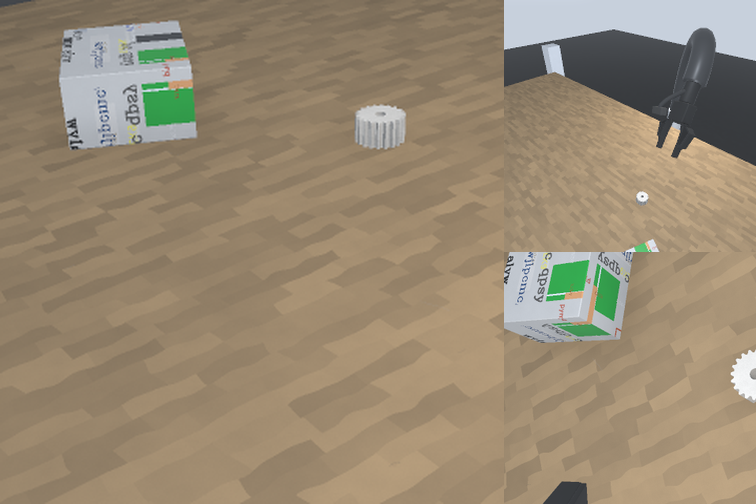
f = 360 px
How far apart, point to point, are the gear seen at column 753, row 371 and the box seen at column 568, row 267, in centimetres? 20.4
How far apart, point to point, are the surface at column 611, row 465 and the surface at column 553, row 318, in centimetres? 15.0
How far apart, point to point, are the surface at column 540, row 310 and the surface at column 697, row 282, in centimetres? 15.5
